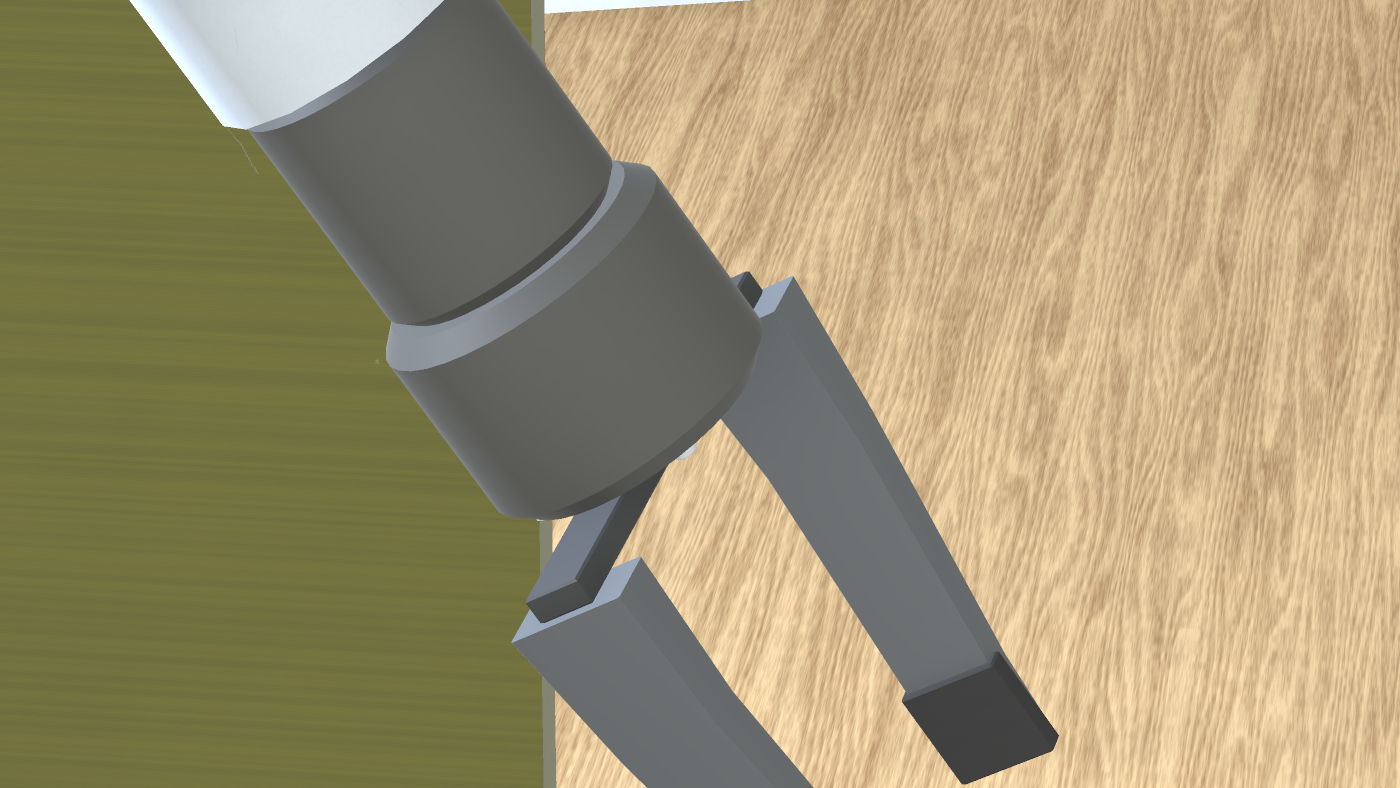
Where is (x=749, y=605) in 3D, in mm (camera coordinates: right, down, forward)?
(29, 124, 3493)

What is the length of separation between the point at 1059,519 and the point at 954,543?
0.244 ft

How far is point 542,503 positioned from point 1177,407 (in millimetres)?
2661

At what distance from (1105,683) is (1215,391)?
1.488 feet

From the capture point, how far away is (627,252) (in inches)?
44.13

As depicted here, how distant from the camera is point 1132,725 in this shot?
3338mm

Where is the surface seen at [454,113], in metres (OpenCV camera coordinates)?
(-0.046, -0.052, 1.108)

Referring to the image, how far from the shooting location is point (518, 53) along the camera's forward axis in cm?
112.2

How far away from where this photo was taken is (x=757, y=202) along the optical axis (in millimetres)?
4128

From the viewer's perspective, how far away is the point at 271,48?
3.602ft

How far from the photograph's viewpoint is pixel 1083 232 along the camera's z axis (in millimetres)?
4070

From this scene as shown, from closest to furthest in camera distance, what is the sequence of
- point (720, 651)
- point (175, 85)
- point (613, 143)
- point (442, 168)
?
point (442, 168) → point (175, 85) → point (720, 651) → point (613, 143)

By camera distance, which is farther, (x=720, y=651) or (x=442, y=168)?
(x=720, y=651)

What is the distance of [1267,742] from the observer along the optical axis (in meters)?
3.316

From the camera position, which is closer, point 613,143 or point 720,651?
point 720,651

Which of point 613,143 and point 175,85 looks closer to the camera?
point 175,85

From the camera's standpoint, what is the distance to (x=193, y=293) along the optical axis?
1.525m

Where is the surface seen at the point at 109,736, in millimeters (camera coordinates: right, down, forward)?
(-156, 91, 1576)

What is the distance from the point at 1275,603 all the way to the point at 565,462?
239.5cm

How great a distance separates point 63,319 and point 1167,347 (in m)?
2.385

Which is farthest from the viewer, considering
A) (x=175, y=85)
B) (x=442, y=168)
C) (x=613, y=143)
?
(x=613, y=143)

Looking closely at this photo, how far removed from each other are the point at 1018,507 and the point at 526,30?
2.160 metres

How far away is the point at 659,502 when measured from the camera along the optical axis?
363.7 centimetres
